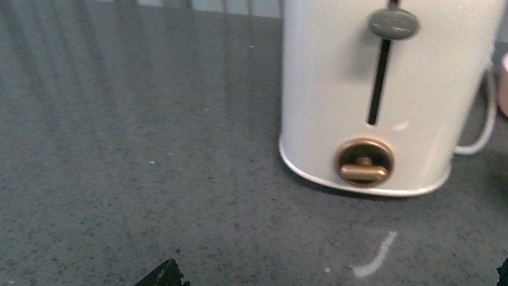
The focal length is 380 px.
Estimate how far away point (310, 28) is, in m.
0.212
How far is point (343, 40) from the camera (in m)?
0.207
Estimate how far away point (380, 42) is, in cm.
20.0
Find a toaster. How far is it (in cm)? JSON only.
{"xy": [391, 28], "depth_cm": 17.5}
